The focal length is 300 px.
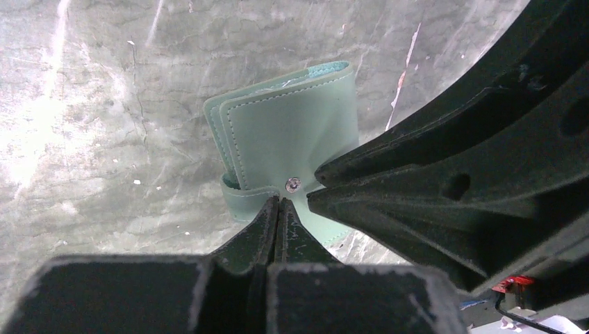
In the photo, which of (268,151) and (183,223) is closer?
(268,151)

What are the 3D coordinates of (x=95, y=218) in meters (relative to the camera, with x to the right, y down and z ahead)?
(-0.105, 0.026, 0.157)

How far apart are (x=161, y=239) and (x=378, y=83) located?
16.0 cm

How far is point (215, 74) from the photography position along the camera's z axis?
14.5 cm

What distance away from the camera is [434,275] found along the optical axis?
0.108ft

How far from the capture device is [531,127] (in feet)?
0.23

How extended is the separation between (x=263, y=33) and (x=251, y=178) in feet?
0.23

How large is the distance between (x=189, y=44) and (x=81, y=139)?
66 mm

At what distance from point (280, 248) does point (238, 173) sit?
65mm

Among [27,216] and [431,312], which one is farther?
[27,216]

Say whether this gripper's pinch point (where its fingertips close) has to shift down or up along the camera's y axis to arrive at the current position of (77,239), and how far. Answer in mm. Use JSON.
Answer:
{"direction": "down", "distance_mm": 20}

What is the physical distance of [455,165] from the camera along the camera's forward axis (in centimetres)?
8.9

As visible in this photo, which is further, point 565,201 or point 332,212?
point 332,212

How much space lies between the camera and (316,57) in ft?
0.52

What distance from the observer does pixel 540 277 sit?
10.2cm

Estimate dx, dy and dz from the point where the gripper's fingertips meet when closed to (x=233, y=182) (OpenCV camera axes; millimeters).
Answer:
(-25, -10, 4)

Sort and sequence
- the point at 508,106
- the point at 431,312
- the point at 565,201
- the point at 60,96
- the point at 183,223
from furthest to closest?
the point at 183,223
the point at 60,96
the point at 508,106
the point at 565,201
the point at 431,312

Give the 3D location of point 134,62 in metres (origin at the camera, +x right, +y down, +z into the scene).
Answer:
(-0.070, -0.047, 0.131)

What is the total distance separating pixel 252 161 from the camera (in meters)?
0.14

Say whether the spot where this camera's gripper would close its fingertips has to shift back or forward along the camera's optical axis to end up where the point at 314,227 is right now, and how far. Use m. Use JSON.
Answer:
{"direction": "forward", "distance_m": 0.029}

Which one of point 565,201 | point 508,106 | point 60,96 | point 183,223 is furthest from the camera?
point 183,223

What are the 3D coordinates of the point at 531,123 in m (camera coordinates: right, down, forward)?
(0.056, -0.011, 0.069)

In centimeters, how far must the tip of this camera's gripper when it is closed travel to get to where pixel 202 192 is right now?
5.2

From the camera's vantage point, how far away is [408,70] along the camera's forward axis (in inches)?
7.24

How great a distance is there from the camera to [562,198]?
0.232 ft

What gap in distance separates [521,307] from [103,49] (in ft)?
0.63

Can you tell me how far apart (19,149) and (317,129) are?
13.3 centimetres
